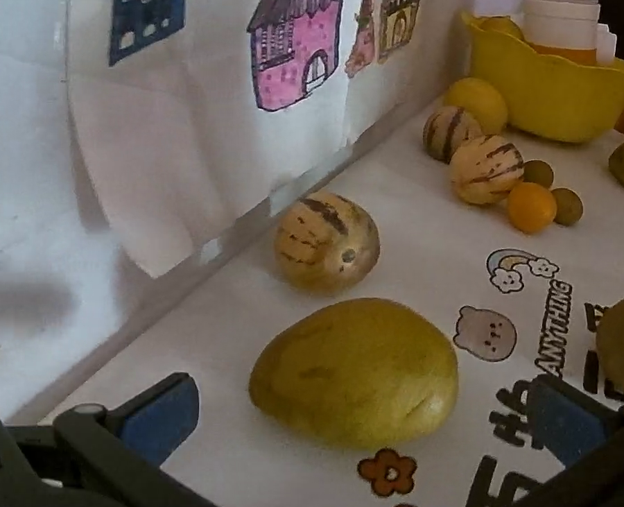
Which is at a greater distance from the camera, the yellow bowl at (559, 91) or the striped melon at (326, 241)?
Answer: The yellow bowl is deeper.
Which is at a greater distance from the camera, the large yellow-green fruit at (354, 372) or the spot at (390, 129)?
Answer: The spot at (390, 129) is deeper.
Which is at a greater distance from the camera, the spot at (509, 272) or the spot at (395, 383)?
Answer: The spot at (509, 272) is deeper.
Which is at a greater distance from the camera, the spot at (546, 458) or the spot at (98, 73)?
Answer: The spot at (546, 458) is deeper.
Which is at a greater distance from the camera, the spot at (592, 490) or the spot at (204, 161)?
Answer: The spot at (204, 161) is deeper.
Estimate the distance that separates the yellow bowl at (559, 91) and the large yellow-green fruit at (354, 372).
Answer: ~393 millimetres
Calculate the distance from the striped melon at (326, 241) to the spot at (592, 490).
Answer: Approximately 179 millimetres.
